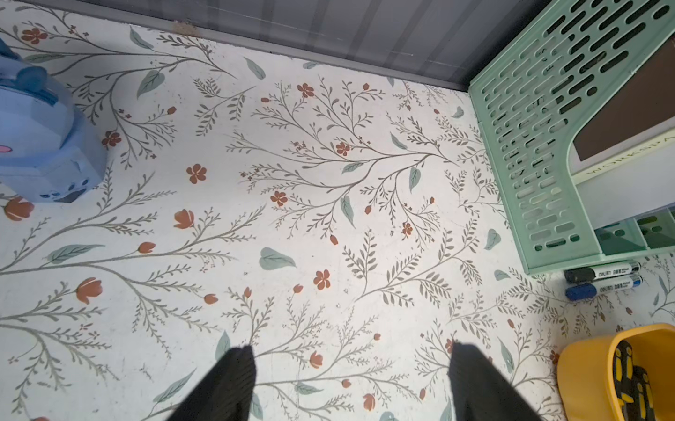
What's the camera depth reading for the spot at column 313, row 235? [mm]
295

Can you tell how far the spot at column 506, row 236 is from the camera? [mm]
376

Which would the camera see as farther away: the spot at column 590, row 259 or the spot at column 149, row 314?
spot at column 590, row 259

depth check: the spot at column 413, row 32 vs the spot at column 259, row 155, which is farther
spot at column 413, row 32

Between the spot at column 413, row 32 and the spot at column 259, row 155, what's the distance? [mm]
242

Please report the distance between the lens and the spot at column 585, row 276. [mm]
382

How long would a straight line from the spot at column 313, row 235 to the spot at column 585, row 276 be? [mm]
342

